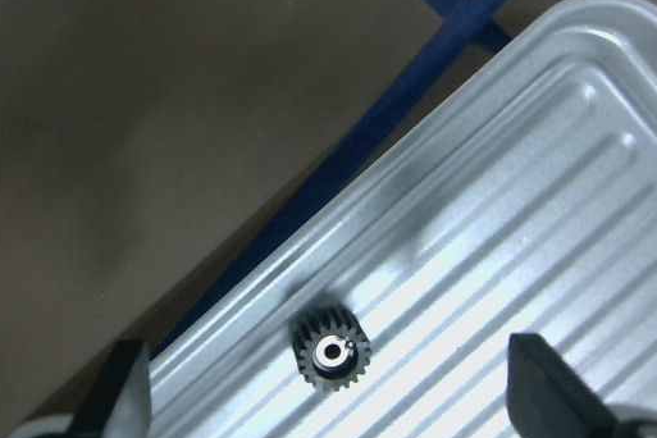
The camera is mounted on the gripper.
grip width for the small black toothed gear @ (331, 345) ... 2.1 cm.
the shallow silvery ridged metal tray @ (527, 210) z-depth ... 18.4 cm.
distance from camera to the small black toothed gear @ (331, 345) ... 17.5 cm.
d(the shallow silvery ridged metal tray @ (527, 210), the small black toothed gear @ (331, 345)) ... 7.3 cm.
